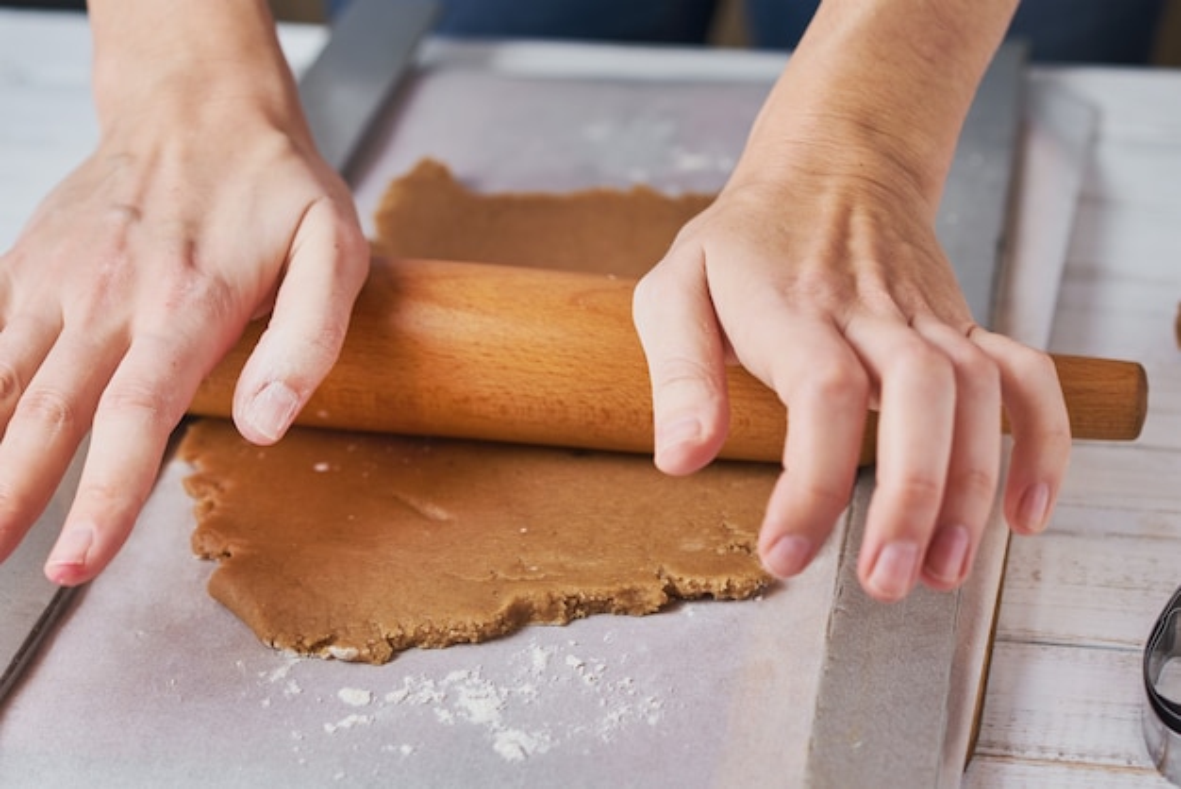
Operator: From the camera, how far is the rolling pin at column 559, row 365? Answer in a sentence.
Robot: It's 70.2 centimeters away.
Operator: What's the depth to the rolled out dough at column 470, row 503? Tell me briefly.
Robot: 70.1 centimeters from the camera.
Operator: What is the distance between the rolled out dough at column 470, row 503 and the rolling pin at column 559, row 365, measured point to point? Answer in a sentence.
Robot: I'd say 5.2 centimeters.
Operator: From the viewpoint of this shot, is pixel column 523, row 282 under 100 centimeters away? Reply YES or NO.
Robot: YES.
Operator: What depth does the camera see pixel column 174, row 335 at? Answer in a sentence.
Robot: That's 66.4 centimeters.
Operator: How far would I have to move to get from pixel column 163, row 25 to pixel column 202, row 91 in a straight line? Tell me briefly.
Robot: Approximately 4.1 centimeters.
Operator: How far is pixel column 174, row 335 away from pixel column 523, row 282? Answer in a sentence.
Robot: The distance is about 11.9 centimeters.
